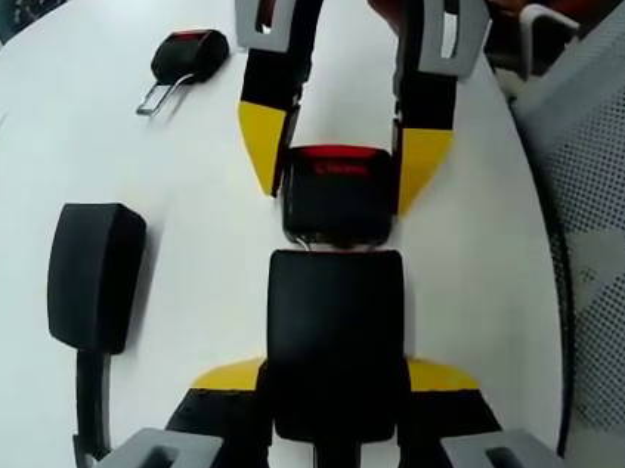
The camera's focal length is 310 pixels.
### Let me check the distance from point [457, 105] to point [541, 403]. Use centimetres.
That's roughly 18.6 centimetres.

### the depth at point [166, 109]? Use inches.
It's roughly 7.6 inches from the lens.

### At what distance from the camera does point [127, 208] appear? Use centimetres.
About 13.7 centimetres.

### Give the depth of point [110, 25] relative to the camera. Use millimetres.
Point [110, 25] sits about 274 millimetres away.

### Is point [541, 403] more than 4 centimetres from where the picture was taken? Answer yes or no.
Yes

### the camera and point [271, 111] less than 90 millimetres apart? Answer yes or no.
No

